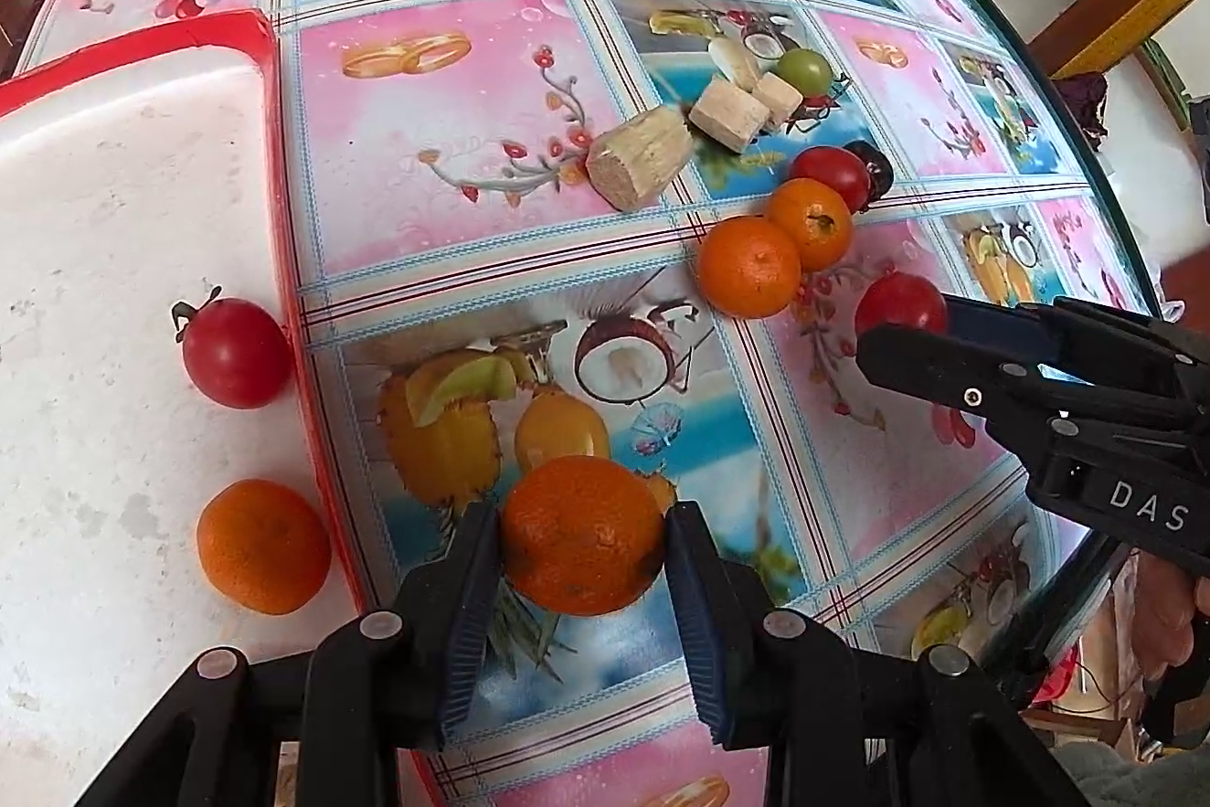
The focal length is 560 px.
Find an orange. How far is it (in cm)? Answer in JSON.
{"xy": [580, 521], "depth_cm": 10.6}
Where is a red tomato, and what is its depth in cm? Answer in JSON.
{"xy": [235, 347], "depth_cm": 12.8}
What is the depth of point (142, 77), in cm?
15.1
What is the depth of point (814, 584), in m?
0.17
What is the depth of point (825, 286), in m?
0.21
